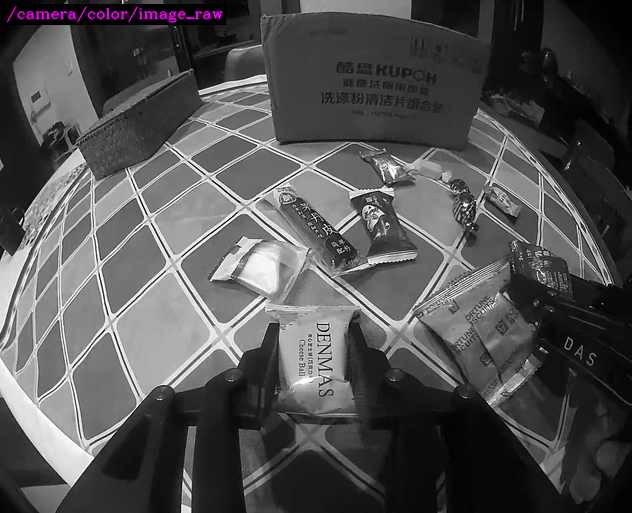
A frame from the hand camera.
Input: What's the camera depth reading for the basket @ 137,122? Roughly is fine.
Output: Approximately 9 inches
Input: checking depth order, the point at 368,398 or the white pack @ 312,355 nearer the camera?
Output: The point at 368,398
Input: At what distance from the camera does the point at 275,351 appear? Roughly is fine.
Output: Approximately 4 inches
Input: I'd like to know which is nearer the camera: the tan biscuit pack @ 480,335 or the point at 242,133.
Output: The tan biscuit pack @ 480,335
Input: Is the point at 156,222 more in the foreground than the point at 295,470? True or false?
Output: False
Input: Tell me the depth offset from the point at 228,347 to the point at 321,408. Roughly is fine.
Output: Approximately -2 inches
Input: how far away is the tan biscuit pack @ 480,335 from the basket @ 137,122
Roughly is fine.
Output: Approximately 17 inches
